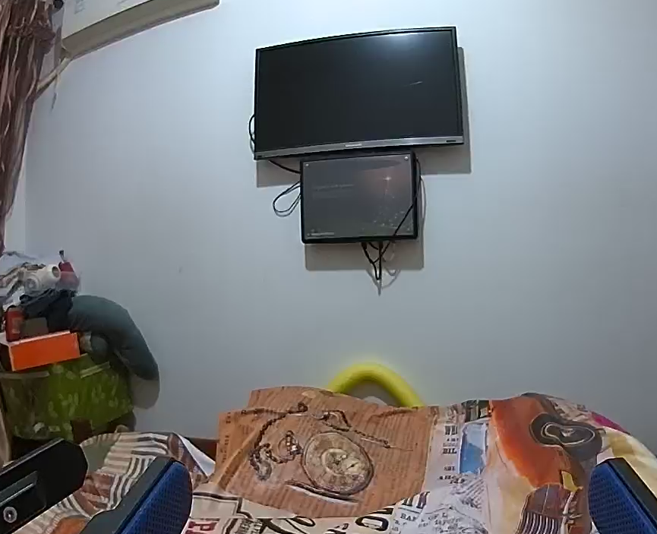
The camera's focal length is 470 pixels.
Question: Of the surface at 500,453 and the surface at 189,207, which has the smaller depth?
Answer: the surface at 500,453

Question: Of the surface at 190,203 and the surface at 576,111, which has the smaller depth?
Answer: the surface at 576,111

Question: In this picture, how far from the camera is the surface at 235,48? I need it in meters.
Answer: approx. 1.7 metres

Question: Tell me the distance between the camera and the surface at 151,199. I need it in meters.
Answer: approx. 1.9 metres

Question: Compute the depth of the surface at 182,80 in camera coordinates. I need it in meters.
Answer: approx. 1.8 metres

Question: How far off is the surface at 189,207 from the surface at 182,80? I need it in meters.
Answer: approx. 0.6 metres

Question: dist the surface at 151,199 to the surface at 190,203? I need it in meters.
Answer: approx. 0.2 metres

